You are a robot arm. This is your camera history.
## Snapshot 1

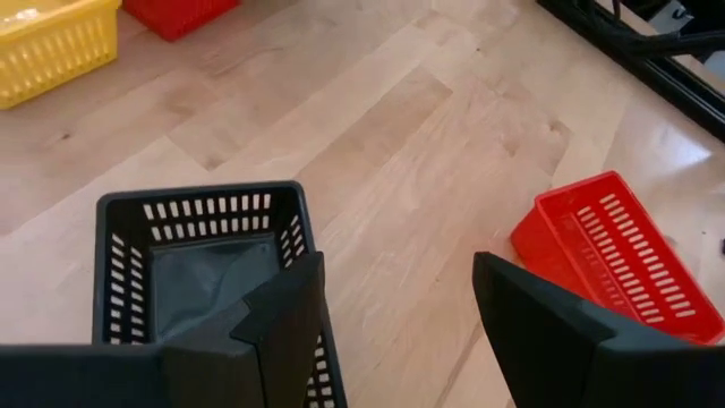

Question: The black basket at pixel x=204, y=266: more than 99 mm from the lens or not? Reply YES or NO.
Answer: YES

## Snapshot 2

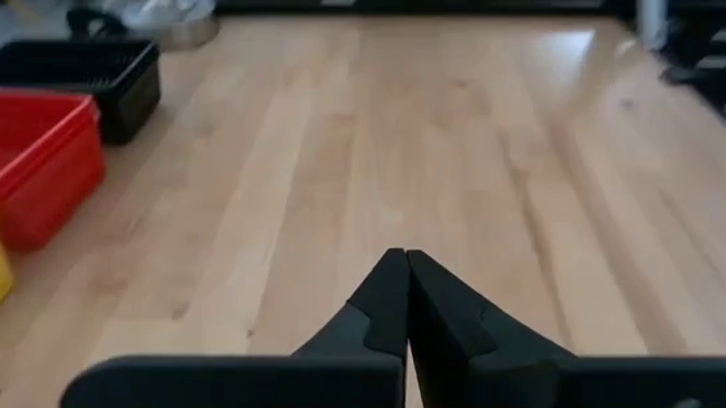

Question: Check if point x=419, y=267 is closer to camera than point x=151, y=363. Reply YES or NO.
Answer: NO

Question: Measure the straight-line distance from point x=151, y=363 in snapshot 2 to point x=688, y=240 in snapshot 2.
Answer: 368 mm

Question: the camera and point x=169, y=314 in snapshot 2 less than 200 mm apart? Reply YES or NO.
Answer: NO

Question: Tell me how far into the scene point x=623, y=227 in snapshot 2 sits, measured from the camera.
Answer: 314 mm

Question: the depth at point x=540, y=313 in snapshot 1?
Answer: 72 mm

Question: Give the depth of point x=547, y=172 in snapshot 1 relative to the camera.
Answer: 385 mm

